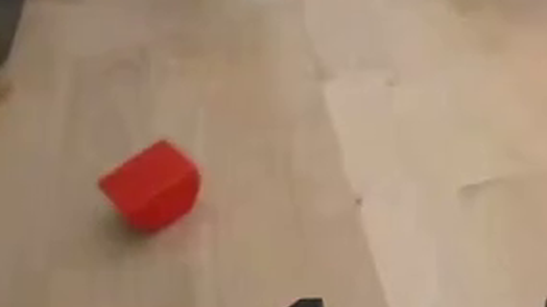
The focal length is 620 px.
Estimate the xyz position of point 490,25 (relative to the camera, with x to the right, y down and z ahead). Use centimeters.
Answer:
(12.7, -7.5, 35.8)

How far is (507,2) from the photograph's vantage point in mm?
371

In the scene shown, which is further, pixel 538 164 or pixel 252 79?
pixel 252 79

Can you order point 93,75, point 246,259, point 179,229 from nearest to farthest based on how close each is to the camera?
1. point 246,259
2. point 179,229
3. point 93,75

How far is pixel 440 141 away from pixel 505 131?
1.28 inches

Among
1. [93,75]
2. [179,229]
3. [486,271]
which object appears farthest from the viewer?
[93,75]

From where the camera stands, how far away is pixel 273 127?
330 mm

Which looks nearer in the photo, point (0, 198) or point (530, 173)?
point (530, 173)

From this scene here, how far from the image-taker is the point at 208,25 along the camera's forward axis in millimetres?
412

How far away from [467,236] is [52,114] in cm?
24.2

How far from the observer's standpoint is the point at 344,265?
10.18 inches

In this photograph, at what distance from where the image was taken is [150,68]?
39.0 cm

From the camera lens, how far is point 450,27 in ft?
1.194

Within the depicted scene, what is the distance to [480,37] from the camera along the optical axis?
352 mm

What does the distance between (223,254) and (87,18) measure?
0.236 metres

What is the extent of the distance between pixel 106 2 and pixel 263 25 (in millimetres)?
122

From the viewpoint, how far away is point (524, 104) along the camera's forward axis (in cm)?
30.6

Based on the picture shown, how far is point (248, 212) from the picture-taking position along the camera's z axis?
291 mm

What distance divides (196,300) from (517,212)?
14.2 centimetres

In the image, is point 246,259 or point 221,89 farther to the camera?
point 221,89

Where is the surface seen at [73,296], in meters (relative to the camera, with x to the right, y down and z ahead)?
(-0.084, 0.062, 0.277)

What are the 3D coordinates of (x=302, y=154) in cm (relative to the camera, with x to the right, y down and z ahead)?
(1.5, 0.1, 31.2)

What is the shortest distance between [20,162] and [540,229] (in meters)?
0.263
